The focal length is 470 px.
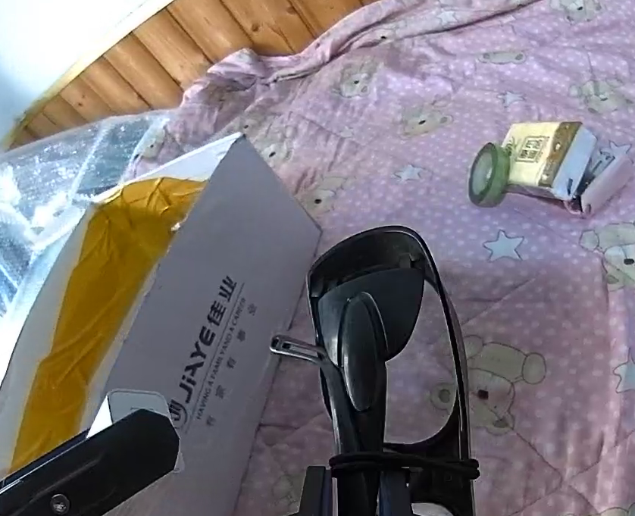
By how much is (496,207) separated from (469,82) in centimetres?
19.5

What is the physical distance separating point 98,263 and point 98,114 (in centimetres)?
57.6

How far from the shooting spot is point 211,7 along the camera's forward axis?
63.4 centimetres

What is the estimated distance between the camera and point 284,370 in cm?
33.5

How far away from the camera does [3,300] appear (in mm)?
974

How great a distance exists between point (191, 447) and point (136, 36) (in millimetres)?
713

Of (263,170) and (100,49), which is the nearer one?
(263,170)

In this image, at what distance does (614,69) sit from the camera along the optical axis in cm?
36.3

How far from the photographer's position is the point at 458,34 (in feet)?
1.65

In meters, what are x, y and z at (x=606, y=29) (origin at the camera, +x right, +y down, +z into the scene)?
(0.298, -0.269, 0.395)

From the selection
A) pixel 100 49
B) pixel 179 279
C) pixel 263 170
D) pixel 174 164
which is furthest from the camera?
pixel 100 49

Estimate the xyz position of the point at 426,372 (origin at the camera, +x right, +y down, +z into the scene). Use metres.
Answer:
(0.030, 0.032, 0.126)

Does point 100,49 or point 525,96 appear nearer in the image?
point 525,96

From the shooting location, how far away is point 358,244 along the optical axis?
148mm

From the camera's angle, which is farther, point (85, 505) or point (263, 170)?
point (263, 170)

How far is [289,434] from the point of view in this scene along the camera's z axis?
0.30m

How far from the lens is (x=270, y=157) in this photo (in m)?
0.54

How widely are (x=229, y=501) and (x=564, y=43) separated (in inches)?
20.64

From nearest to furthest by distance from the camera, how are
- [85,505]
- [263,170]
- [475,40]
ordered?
[85,505], [263,170], [475,40]

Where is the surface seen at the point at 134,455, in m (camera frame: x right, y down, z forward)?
(-0.049, 0.049, 0.107)

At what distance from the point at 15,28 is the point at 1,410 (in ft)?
2.57

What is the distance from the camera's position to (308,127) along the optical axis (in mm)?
535

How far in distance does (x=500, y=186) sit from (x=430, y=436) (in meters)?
0.24
